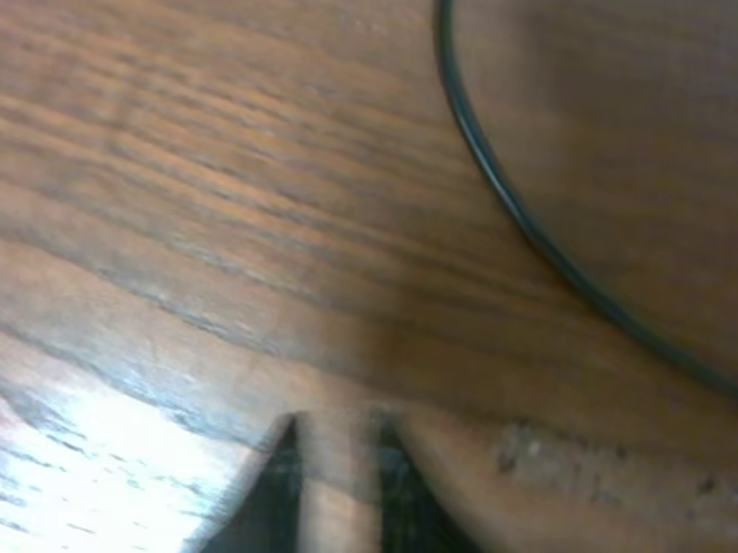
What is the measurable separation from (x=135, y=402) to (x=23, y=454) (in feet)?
0.114

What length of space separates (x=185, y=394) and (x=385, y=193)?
0.079 metres

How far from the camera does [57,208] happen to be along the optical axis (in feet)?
0.461

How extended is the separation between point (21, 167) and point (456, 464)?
5.81 inches

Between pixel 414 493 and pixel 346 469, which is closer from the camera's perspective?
pixel 414 493

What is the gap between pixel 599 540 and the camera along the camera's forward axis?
151 millimetres

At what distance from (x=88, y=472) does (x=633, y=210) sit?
169 millimetres

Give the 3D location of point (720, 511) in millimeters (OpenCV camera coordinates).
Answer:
(97, 65, 154)

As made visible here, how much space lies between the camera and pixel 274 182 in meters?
0.145

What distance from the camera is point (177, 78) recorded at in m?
0.144

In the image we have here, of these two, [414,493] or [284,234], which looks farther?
[284,234]

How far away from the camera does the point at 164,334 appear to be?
0.142m

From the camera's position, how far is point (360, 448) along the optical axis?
14.6 centimetres

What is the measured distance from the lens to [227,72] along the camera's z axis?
0.476 ft

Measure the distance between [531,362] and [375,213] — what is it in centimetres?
6.0

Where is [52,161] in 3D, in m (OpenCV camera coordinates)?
(-0.089, -0.033, 0.141)

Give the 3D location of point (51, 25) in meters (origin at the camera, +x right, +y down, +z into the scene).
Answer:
(-0.091, -0.072, 0.141)

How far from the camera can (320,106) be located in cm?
14.7

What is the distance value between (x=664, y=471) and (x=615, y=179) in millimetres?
82

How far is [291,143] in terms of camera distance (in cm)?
14.6

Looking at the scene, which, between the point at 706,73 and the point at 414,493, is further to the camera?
the point at 706,73
